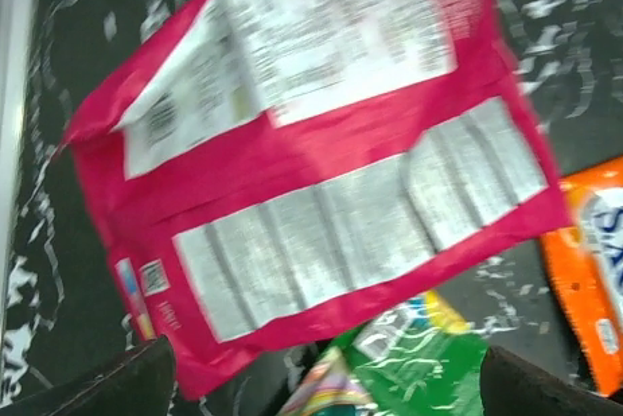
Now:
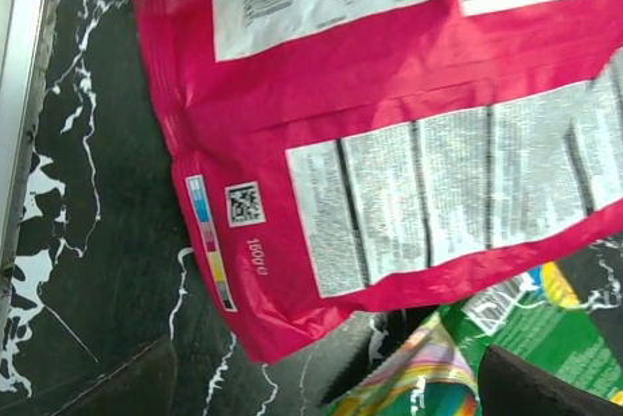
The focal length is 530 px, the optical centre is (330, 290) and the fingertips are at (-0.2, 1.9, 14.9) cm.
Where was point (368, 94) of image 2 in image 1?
[224, 189]
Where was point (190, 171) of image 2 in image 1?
[119, 257]
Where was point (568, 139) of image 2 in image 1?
[405, 197]
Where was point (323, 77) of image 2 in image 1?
[193, 181]
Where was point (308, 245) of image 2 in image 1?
[202, 302]
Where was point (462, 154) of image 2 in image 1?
[307, 221]
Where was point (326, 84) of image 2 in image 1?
[195, 185]
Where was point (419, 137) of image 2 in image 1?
[269, 214]
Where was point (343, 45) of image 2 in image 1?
[204, 157]
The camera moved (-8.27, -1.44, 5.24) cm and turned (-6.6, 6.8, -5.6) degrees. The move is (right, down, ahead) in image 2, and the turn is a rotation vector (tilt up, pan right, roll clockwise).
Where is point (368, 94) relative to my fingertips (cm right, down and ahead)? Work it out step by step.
Same point in image 1: (224, 189)
Lens distortion: small
Corrected for the turn = (224, 189) rotated by (6.6, -6.8, 5.6) degrees = (167, 106)
Disparity in x = 167 - 368 = -201 px
Pixels from centre = 167 - 330 = -163 px
Depth = (focal length · move right - pixels from centre · move ahead) / disparity = (530 · (-8.27) - (-163) · 5.24) / (-201) = (-4383.1 - (-854.12)) / (-201) = -3528.98 / (-201) = 17.6 cm
Right of the camera = (x - centre x) · depth / focal length = (368 - 330) · 17.6 / 530 = 1.3 cm
Down from the camera = (y - centre y) · depth / focal length = (94 - 290) · 17.6 / 530 = -6.5 cm
Offset = (right, down, depth) - fingertips = (1.3, -6.5, 17.6) - (-0.2, 1.9, 14.9) = (1.5, -8.4, 2.7) cm
Between the fingers? no
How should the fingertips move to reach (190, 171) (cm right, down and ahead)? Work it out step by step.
Same point in image 1: (119, 257)
Lens distortion: small
Corrected for the turn = (119, 257) rotated by (6.6, -6.8, 5.6) degrees = (46, 166)
Disparity in x = 46 - 190 = -144 px
Pixels from centre = 46 - 330 = -284 px
Depth = (focal length · move right - pixels from centre · move ahead) / disparity = (530 · (-8.27) - (-284) · 5.24) / (-144) = (-4383.1 - (-1488.16)) / (-144) = -2894.94 / (-144) = 20.1 cm
Right of the camera = (x - centre x) · depth / focal length = (190 - 330) · 20.1 / 530 = -5.3 cm
Down from the camera = (y - centre y) · depth / focal length = (171 - 290) · 20.1 / 530 = -4.5 cm
Offset = (right, down, depth) - fingertips = (-5.3, -4.5, 20.1) - (-0.2, 1.9, 14.9) = (-5.1, -6.4, 5.2) cm
Between the fingers? no
